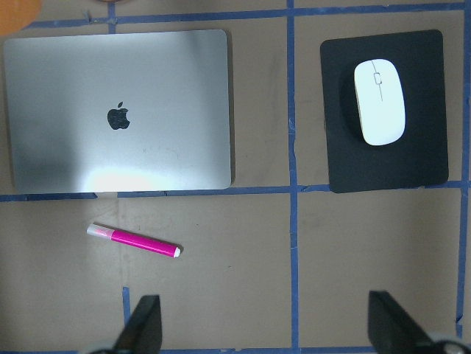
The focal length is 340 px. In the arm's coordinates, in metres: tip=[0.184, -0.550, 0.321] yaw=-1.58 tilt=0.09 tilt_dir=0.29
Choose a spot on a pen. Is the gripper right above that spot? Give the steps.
Pen: at (120, 236)
Where the gripper would land: (252, 211)
Offset right in the image ~ -0.189 m
Offset up in the image ~ -0.031 m
Image right, in the arm's axes = (cos(yaw), sin(yaw)) = (cos(-1.58), sin(-1.58)) = (-0.009, -1.000)
Image up, in the arm's axes = (-sin(yaw), cos(yaw)) = (1.000, -0.009)
Move = offset right * image right + offset up * image up = -0.189 * (-0.009, -1.000) + (-0.031) * (1.000, -0.009) = (-0.029, 0.189) m
Goal = tip + move = (0.184, -0.550) + (-0.029, 0.189) = (0.155, -0.361) m
Length of the move = sqrt((-0.029)**2 + 0.189**2) = 0.191 m
Lined up (within 0.02 m)? 0.191 >= 0.02, so no
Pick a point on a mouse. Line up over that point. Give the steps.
Mouse: at (378, 88)
Where the gripper would land: (252, 211)
Offset right in the image ~ 0.167 m
Offset up in the image ~ 0.162 m
Image right, in the arm's axes = (cos(yaw), sin(yaw)) = (cos(-1.58), sin(-1.58)) = (-0.009, -1.000)
Image up, in the arm's axes = (-sin(yaw), cos(yaw)) = (1.000, -0.009)
Move = offset right * image right + offset up * image up = 0.167 * (-0.009, -1.000) + 0.162 * (1.000, -0.009) = (0.160, -0.168) m
Goal = tip + move = (0.184, -0.550) + (0.160, -0.168) = (0.344, -0.718) m
Length of the move = sqrt(0.160**2 + (-0.168)**2) = 0.232 m
Lined up before moving (within 0.02 m)? 0.232 >= 0.02, so no
